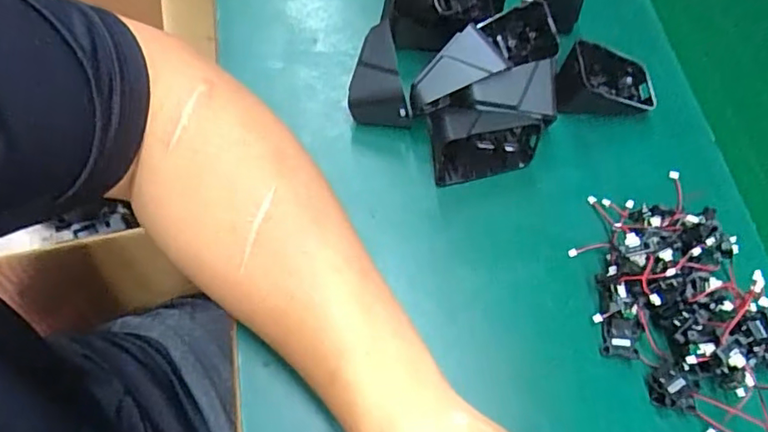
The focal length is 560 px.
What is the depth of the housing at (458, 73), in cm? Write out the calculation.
Endpoints: (410, 107), (504, 58)
Physical size ≈ 6.9 cm
Size in pixels = √((504 − 410)² + (107 − 58)²) = 106 px
Distance = focal length × physical size / size in pixels = 560 × 6.9 / 106 = 36.5 cm
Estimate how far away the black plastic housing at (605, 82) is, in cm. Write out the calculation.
Endpoints: (555, 85), (652, 85)
Physical size ≈ 7.0 cm
Size in pixels = 652 − 555 = 97 px
Distance = focal length × physical size / size in pixels = 560 × 7.0 / 97 = 40.4 cm
